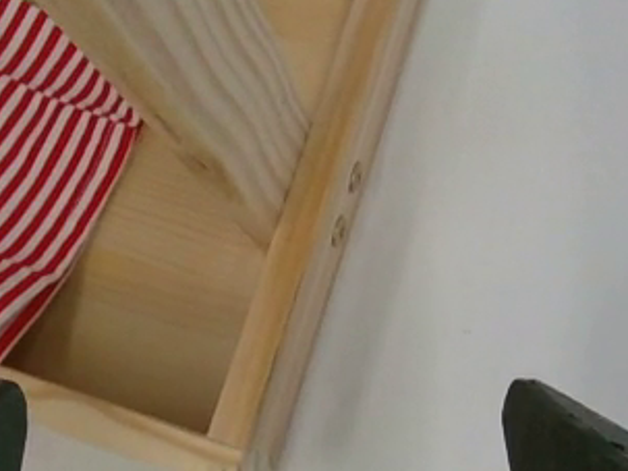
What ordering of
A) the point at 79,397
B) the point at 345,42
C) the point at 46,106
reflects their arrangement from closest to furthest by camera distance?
the point at 79,397 < the point at 345,42 < the point at 46,106

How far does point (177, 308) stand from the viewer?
0.348 meters

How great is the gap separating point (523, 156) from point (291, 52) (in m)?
0.114

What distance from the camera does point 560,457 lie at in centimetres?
12.5

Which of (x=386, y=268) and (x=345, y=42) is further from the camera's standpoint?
(x=386, y=268)

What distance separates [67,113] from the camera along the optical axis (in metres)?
0.375

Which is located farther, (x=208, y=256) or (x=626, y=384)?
(x=208, y=256)

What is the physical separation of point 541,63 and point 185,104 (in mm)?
199

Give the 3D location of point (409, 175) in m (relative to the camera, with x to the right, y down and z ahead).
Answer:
(0.040, -0.025, 0.351)

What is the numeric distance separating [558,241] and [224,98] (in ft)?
0.537

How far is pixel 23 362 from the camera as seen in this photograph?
1.160 ft

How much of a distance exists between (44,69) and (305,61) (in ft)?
0.403

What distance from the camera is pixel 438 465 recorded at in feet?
1.023

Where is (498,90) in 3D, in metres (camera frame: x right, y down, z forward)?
(0.079, -0.062, 0.355)

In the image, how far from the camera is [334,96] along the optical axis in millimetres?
311

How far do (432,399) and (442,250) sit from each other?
2.43 inches

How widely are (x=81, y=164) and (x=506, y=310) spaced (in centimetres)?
19.7

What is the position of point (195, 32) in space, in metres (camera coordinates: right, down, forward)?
(-0.029, -0.050, 0.203)

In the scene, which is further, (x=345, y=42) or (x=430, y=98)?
(x=430, y=98)

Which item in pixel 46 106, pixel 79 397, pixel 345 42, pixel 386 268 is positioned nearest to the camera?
pixel 79 397

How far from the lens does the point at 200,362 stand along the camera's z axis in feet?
1.106

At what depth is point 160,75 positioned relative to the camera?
193mm

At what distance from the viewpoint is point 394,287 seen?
33.7 centimetres
